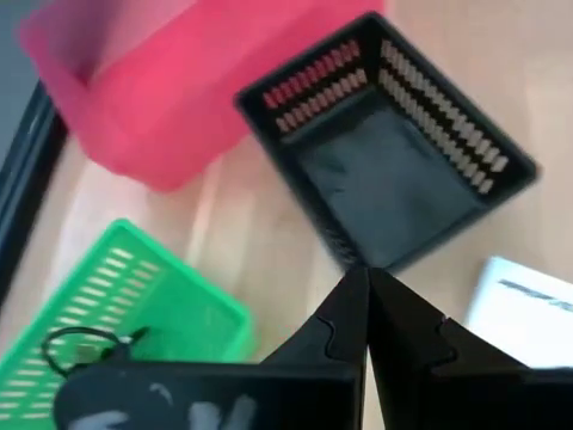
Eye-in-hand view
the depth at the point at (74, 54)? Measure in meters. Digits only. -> 0.367
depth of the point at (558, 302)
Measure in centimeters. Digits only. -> 19.0
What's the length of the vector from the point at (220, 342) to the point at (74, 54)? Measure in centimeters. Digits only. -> 29.6
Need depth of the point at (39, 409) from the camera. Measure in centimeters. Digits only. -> 24.9
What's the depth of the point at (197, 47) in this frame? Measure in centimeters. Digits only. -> 36.4
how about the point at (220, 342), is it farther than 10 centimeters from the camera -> Yes
